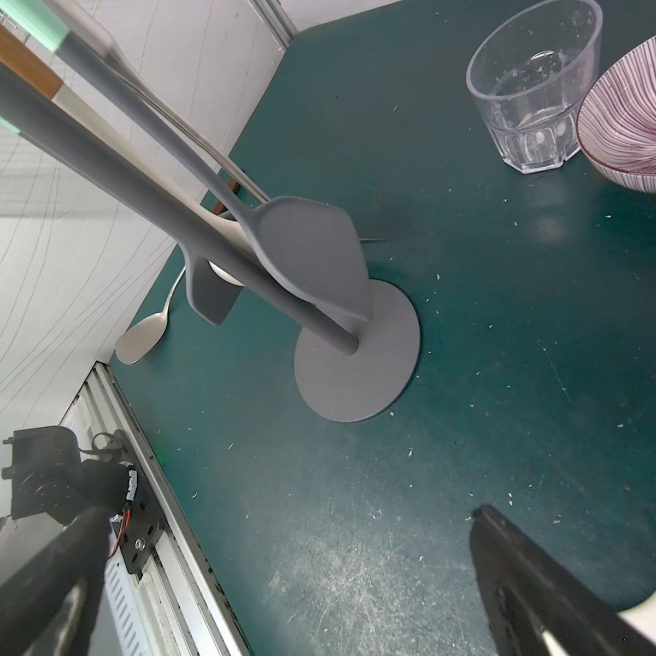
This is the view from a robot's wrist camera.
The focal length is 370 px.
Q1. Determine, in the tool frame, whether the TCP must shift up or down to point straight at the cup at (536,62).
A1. up

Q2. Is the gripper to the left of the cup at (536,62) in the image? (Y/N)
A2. Y

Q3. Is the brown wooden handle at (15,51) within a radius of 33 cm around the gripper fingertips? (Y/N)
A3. Y

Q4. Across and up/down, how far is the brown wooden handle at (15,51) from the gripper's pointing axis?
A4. 4.9 in left, then 4.5 in up

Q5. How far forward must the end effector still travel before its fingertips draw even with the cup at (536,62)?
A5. 11.6 in

